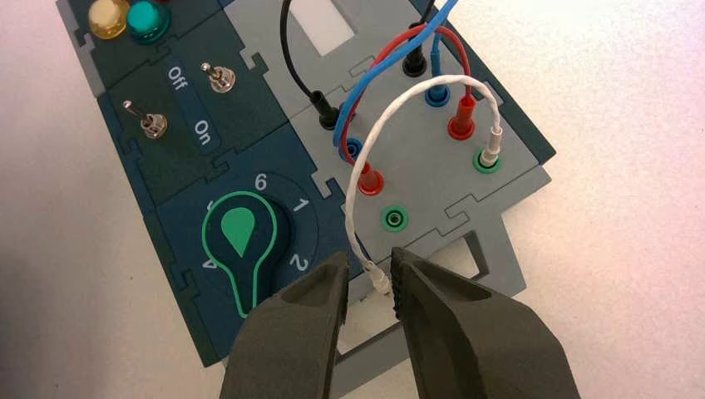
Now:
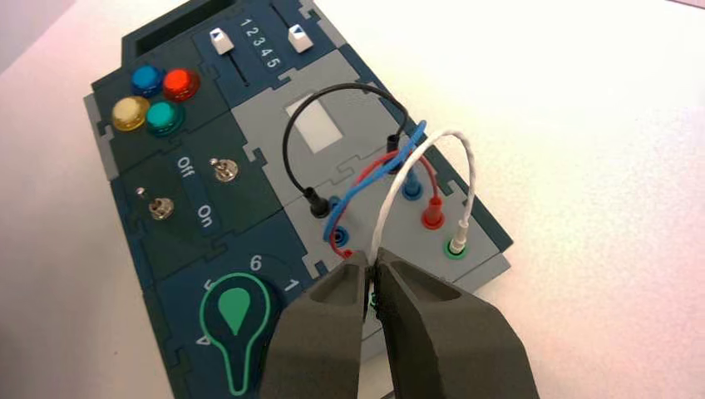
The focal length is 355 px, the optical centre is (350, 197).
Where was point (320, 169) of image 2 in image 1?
[329, 75]
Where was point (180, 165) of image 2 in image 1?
[171, 76]
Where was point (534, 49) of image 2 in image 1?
out of view
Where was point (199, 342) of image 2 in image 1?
[205, 265]
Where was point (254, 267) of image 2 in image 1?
[259, 186]
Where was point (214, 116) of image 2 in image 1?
[204, 17]
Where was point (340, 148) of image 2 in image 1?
[352, 48]
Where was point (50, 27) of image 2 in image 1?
out of view
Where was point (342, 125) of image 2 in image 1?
[355, 20]
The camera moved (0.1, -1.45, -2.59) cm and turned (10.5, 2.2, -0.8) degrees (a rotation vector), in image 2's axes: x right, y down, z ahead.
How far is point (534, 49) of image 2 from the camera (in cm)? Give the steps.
Match in image 1: out of view, so can't triangulate
Depth ≈ 35.9 cm
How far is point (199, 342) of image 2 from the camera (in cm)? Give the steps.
Match in image 1: (205, 265)
Lens distortion: small
Without the rotation = (205, 265) rotated by (-10.5, -2.2, 0.8) degrees = (179, 335)
Parallax in x = 179 - 199 = -20 px
Pixels from centre = 179 - 350 = -171 px
Depth = (focal length × move right - pixels from centre × move ahead) / parallax = (355 × 0.1 - (-171) × (-2.59)) / (-20) = (35.5 - 442.89) / (-20) = -407.39 / (-20) = 20.4 cm
